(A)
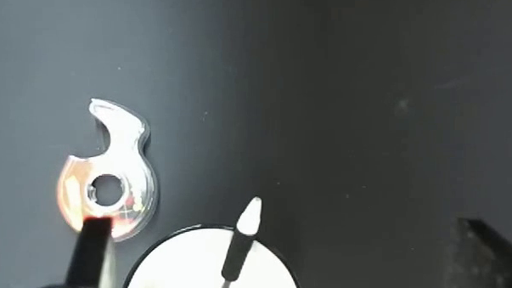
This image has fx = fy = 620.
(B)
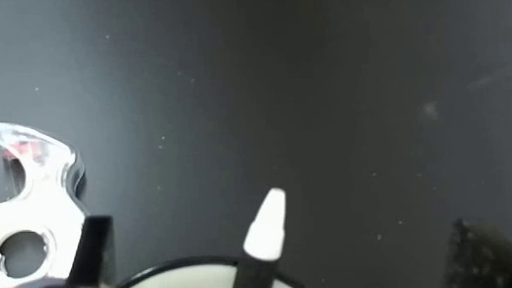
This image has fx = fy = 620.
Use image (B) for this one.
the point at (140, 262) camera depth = 0.270 m
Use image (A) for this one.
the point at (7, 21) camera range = 0.430 m
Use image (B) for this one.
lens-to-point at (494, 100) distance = 0.335 m
